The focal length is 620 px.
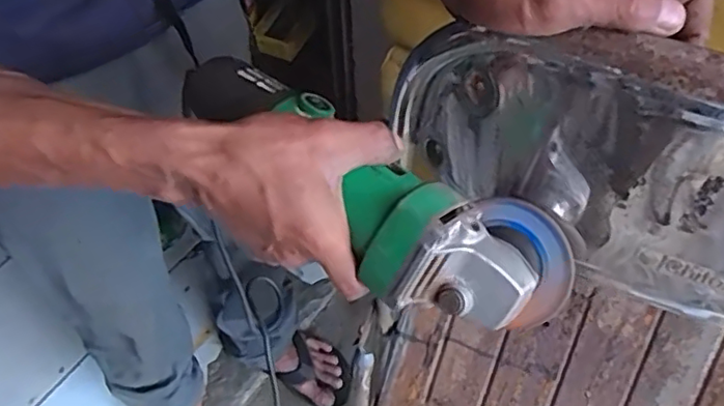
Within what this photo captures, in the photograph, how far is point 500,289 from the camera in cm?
35.0

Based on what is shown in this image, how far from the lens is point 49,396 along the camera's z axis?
3.758ft

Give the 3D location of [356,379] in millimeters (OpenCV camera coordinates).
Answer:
(-6, 196, 680)

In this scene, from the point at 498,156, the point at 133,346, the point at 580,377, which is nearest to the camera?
the point at 498,156

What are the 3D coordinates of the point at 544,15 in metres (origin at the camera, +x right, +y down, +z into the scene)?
(0.087, -0.089, 0.292)

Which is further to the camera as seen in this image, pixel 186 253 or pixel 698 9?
pixel 186 253

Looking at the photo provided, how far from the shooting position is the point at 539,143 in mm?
367

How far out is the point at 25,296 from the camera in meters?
1.233

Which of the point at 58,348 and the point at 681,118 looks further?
the point at 58,348

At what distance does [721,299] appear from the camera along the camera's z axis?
1.177 ft

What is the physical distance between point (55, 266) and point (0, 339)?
69.4cm

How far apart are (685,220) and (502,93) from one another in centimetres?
12.3

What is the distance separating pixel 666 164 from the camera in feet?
1.056

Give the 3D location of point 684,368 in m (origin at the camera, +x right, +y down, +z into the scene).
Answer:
(0.328, 0.168, 0.626)

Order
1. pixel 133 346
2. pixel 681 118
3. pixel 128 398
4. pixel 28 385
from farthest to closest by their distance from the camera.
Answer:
pixel 28 385
pixel 128 398
pixel 133 346
pixel 681 118

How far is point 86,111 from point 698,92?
12.39 inches

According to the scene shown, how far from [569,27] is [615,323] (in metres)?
0.438

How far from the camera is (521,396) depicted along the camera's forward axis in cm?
68.3

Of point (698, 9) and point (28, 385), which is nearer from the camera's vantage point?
point (698, 9)

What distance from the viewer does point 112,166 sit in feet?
1.121

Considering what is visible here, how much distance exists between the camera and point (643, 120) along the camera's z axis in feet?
1.034

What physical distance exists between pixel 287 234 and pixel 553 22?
7.01 inches

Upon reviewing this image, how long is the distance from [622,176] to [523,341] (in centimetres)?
37.5
